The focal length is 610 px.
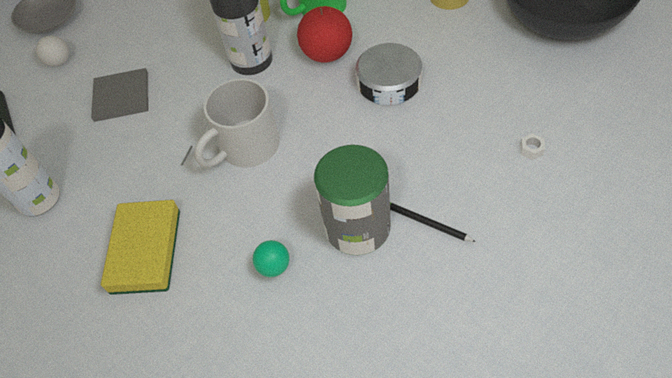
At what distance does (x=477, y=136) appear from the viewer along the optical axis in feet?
2.461

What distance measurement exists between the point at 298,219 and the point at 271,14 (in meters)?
0.360

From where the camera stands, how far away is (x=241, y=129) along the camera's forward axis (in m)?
0.697

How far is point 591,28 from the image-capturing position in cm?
75.7

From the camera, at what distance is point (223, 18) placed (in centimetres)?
76.5

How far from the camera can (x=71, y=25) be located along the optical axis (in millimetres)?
940

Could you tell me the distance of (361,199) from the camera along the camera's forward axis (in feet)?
1.921

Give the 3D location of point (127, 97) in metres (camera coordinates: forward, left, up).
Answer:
(0.830, 0.281, 0.124)

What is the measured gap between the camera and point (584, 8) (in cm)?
84.9

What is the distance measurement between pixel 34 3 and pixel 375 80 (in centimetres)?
57.6

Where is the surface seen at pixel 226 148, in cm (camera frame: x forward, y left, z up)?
(73.3, 13.0, 4.8)

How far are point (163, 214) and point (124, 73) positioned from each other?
26.5 centimetres

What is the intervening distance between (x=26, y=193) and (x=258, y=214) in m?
0.267

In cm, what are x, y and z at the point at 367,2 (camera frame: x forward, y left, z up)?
(90.4, -4.7, 27.4)

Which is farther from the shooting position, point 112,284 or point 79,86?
point 79,86

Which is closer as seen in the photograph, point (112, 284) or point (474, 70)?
point (112, 284)

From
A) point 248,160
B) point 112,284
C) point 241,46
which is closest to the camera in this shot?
point 112,284

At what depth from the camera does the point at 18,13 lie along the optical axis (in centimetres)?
94.4

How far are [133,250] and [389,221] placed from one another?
11.12 inches

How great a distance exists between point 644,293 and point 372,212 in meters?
0.288

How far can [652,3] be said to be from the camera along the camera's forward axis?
33.38 inches

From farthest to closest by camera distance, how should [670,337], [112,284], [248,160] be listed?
1. [248,160]
2. [112,284]
3. [670,337]

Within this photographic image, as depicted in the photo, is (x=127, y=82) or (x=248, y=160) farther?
(x=127, y=82)
